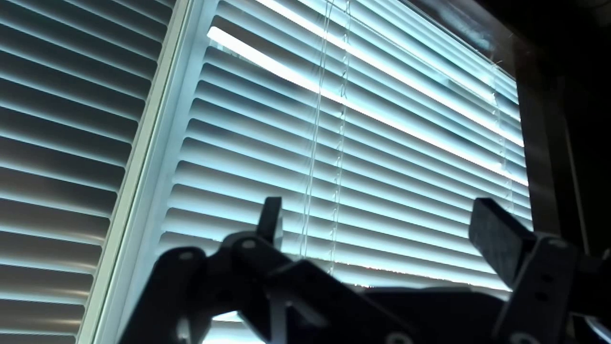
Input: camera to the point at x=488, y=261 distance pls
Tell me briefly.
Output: Estimated at 14.4 cm.
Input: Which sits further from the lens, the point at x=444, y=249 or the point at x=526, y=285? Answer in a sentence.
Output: The more distant is the point at x=444, y=249.
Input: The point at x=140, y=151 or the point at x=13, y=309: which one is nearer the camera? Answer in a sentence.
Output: The point at x=13, y=309 is nearer the lens.
